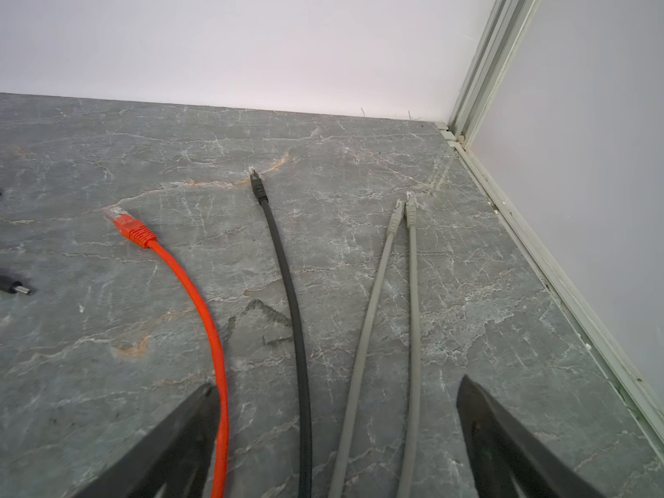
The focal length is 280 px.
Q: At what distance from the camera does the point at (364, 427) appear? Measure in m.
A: about 0.159 metres
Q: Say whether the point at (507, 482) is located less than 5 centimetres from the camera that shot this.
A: no
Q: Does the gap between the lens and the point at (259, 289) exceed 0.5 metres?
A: no
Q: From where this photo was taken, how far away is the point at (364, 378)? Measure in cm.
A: about 17.5 centimetres
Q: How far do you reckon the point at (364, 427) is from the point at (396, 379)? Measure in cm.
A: about 3.3 centimetres
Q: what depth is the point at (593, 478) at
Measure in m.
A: about 0.154 metres
